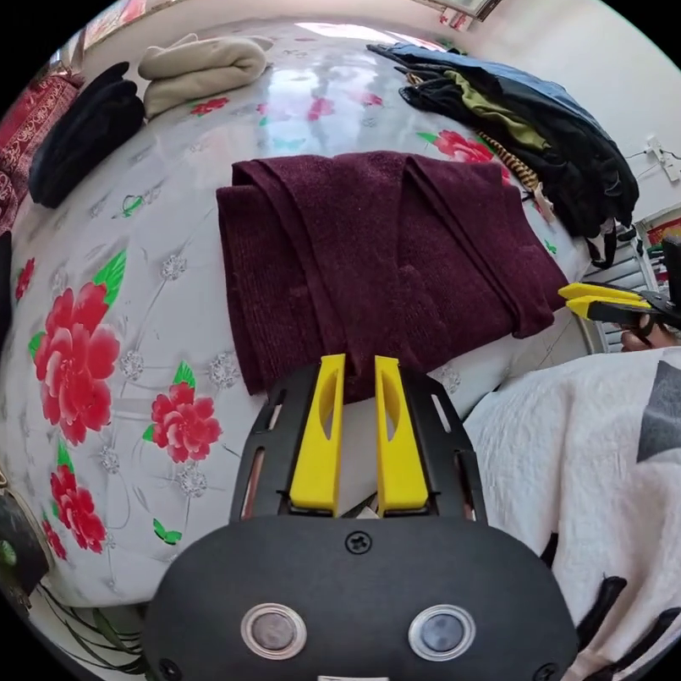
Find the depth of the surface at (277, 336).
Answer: approx. 184 millimetres
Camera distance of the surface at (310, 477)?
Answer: approx. 64 millimetres
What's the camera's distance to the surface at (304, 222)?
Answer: approx. 195 millimetres
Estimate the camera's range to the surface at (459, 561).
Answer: approx. 35 millimetres
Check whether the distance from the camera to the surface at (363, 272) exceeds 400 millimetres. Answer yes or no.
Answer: no
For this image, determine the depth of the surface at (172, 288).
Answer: approx. 201 millimetres
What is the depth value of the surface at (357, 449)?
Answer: approx. 195 millimetres
